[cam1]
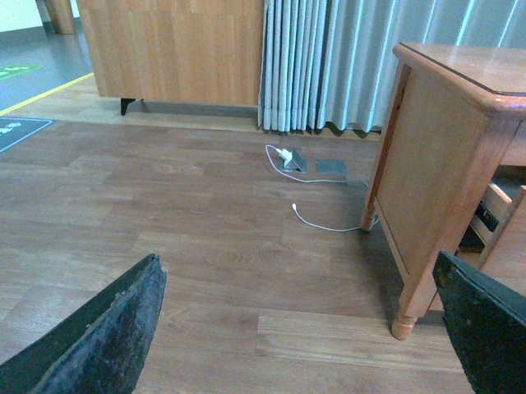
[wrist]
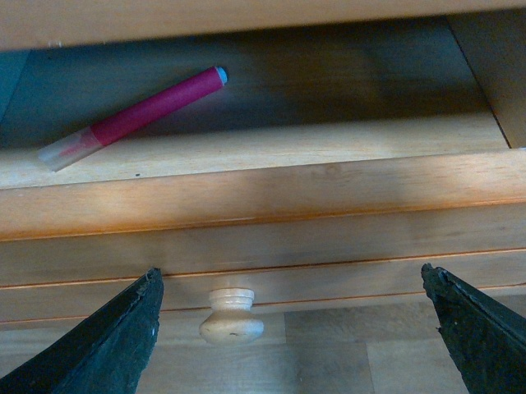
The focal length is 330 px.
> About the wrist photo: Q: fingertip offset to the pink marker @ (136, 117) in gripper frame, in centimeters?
9 to the left, 1 up, 13 forward
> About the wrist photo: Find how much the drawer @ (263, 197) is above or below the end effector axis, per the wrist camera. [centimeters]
3 up
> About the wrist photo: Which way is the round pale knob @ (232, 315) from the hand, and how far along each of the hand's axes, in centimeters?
2 to the left, 2 down, 0 forward
